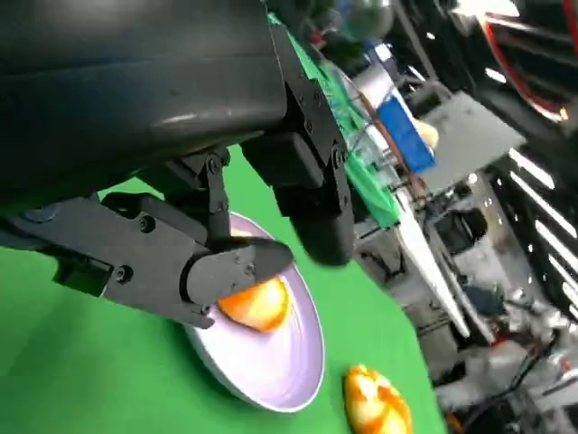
how far between the surface at (x=548, y=152) and the surface at (x=420, y=44)
2.34m
Does the surface at (x=326, y=396) appear closer to the camera than the surface at (x=488, y=197) in this picture?
yes
How far is the surface at (x=401, y=285) away from the surface at (x=564, y=163)?
4.08m
Is the surface at (x=401, y=285) set back farther from the camera than the surface at (x=163, y=349)?
yes
Compute the norm of the vector from the surface at (x=163, y=349) to the surface at (x=326, y=396).
0.21m
